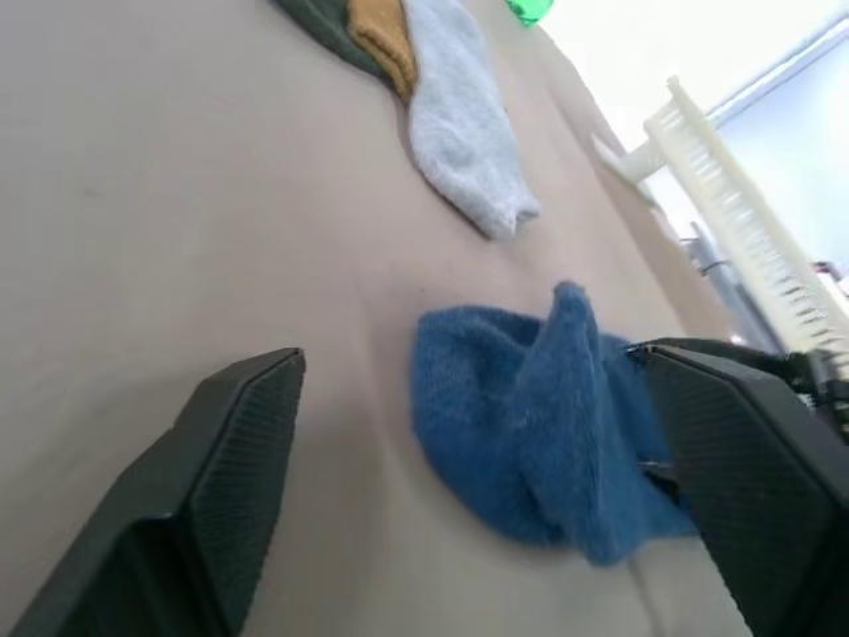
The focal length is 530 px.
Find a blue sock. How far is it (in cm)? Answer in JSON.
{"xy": [531, 425], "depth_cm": 13.4}
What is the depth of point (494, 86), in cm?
30.8
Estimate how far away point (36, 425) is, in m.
0.080
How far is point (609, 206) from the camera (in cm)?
46.6
